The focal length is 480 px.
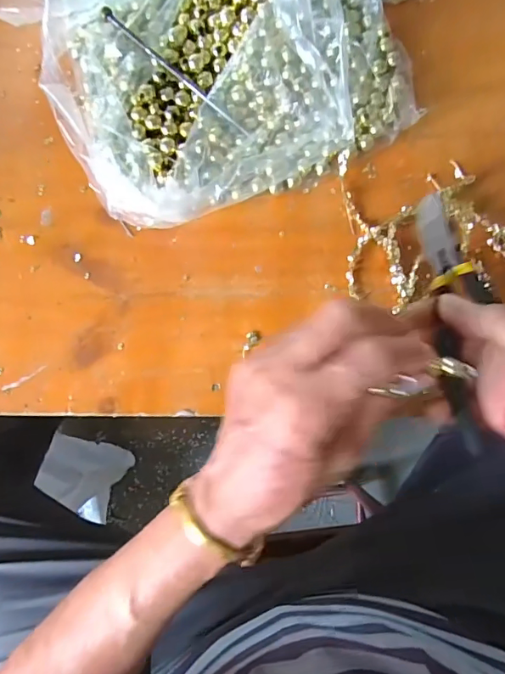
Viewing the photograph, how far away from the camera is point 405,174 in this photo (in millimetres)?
370

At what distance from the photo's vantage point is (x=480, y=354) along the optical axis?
0.939 feet

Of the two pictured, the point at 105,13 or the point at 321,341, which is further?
the point at 105,13

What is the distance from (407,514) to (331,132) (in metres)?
0.330

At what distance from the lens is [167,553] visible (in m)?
0.244

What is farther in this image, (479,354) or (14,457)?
(14,457)

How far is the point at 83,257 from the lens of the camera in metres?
0.370

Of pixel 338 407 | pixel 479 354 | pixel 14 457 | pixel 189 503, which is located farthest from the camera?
pixel 14 457

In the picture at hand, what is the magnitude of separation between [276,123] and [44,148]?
187 mm

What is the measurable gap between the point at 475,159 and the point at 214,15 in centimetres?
23.1

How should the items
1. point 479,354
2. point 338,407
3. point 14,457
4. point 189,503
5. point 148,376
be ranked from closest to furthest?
point 338,407 < point 189,503 < point 479,354 < point 148,376 < point 14,457

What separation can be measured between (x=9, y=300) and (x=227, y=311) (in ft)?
0.552

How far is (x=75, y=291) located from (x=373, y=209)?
238 millimetres

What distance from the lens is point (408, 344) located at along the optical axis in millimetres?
217

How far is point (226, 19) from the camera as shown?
0.371 metres

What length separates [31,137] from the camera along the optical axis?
38.8 centimetres

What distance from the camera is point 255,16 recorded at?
368mm

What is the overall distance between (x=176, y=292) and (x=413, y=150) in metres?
0.213

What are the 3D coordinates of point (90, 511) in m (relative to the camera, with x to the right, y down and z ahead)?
(-0.263, 0.283, 0.771)

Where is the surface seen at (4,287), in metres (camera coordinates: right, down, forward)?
(-0.192, -0.038, 0.368)

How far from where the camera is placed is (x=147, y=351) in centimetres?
35.5

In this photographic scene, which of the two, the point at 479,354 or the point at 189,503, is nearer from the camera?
the point at 189,503

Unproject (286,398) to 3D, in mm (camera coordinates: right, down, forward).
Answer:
(15, 27, 206)
